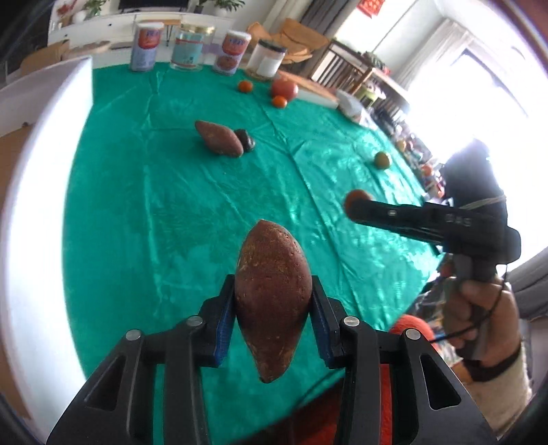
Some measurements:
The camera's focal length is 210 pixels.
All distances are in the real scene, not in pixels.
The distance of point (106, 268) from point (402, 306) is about 44 centimeters.
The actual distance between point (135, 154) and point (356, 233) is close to 36 centimeters.
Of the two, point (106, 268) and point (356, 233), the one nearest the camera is point (106, 268).
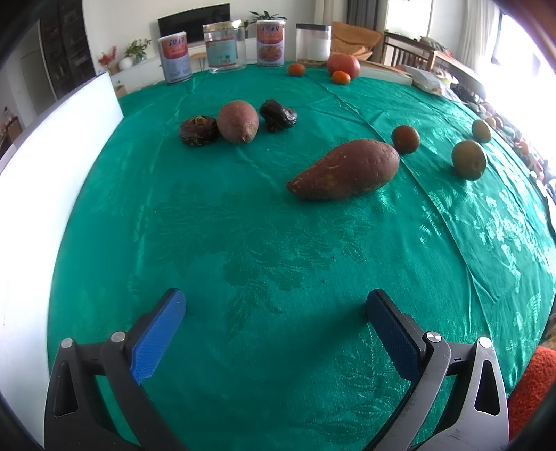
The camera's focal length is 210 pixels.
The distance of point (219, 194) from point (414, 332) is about 15 centimeters.
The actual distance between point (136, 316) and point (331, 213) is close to 14 centimeters.
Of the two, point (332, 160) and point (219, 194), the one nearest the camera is point (332, 160).
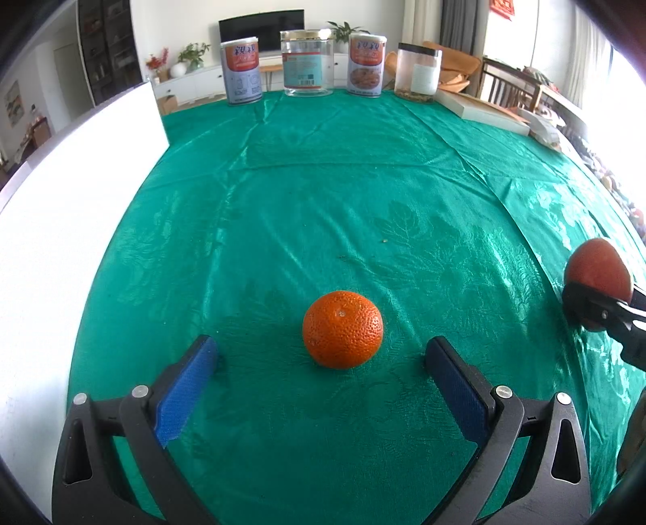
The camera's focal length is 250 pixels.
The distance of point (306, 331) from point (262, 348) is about 3 centimeters.
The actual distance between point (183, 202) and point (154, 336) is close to 12 centimeters.
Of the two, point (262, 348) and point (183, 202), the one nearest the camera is point (262, 348).
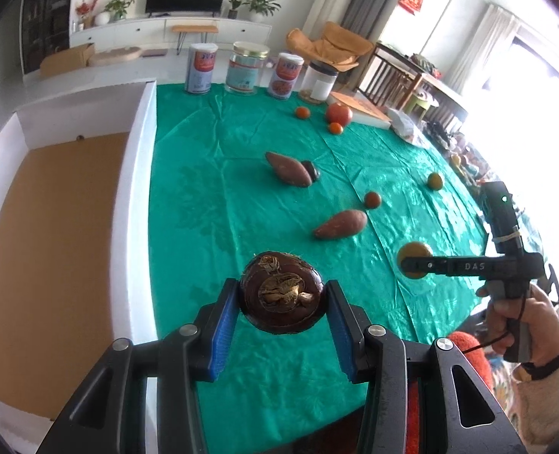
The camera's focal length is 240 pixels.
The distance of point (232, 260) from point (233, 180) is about 13 centimeters.
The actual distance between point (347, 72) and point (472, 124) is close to 186 centimeters.
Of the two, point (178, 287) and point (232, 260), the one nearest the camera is point (178, 287).
